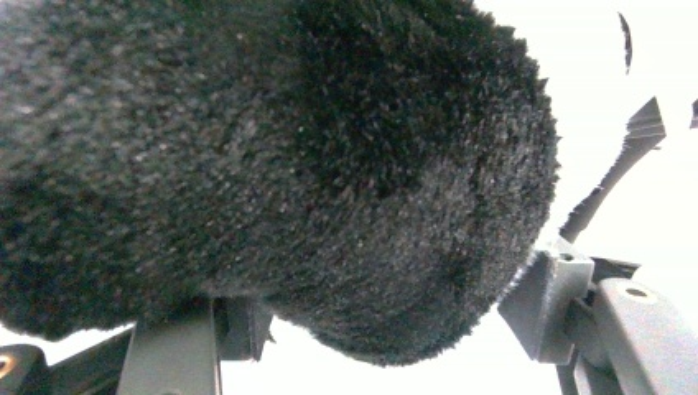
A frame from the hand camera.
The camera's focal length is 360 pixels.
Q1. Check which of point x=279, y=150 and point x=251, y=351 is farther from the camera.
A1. Point x=251, y=351 is further.

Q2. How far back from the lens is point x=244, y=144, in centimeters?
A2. The camera is 4.9 centimetres from point x=244, y=144.

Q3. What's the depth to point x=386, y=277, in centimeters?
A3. Approximately 5.8 centimetres.

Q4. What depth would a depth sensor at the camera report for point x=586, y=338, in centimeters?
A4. Roughly 6.8 centimetres from the viewpoint.

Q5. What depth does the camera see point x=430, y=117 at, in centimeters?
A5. Approximately 5.2 centimetres.

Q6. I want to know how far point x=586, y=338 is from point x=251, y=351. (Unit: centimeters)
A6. Around 6.9 centimetres, point to point.

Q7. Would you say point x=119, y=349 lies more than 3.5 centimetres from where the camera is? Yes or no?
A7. yes

